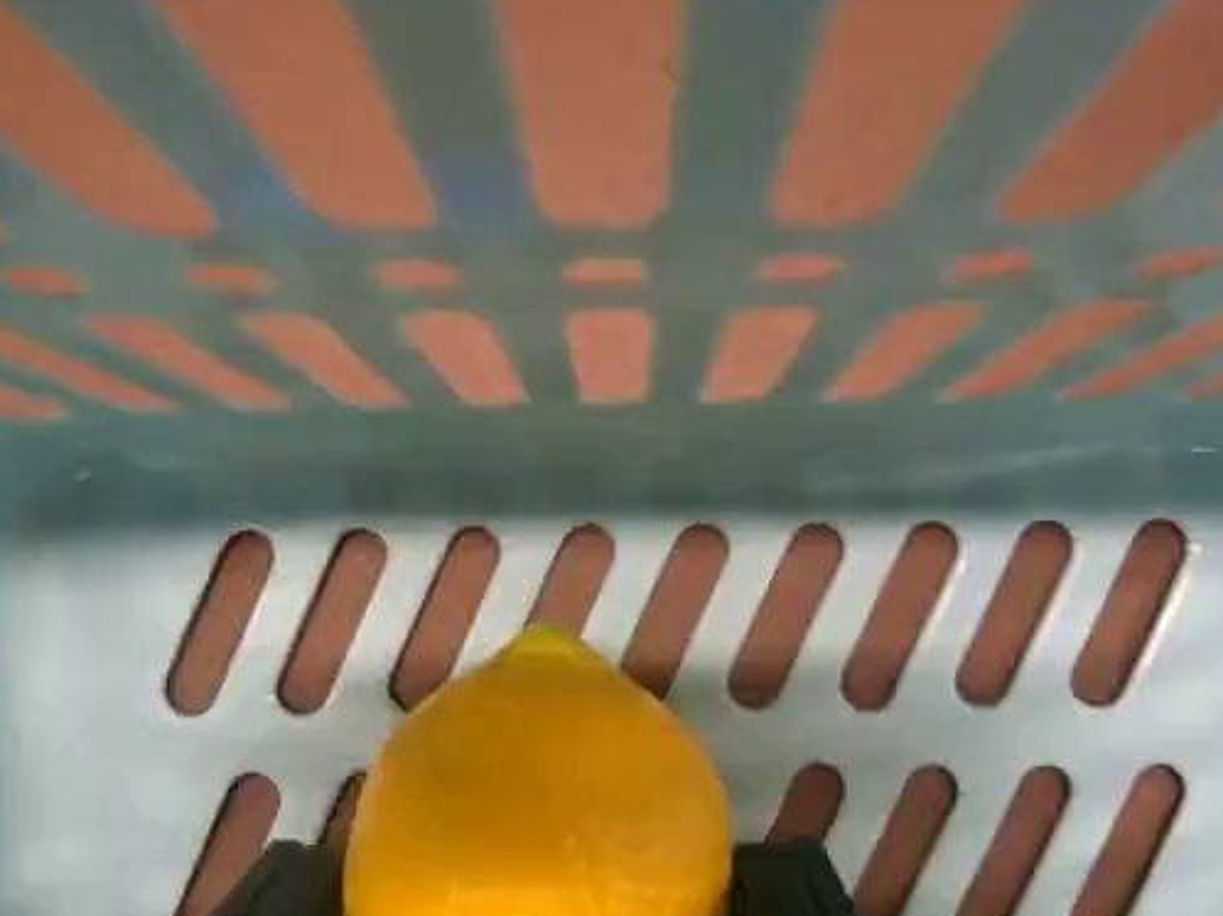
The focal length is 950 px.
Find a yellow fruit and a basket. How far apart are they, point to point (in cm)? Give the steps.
Yellow fruit: pixel (539, 860), depth ~ 12.0 cm
Basket: pixel (877, 349), depth ~ 12.7 cm
Offset in the image plane ~ 8.0 cm
Depth offset = 12.7 - 12.0 = 0.7 cm
Total distance = sqrt(offset in the image plane**2 + depth offset**2) = sqrt(8.0**2 + 0.7**2) = 8.0 cm
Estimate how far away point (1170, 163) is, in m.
0.074
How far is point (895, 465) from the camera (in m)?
0.179
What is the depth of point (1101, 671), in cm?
18.0
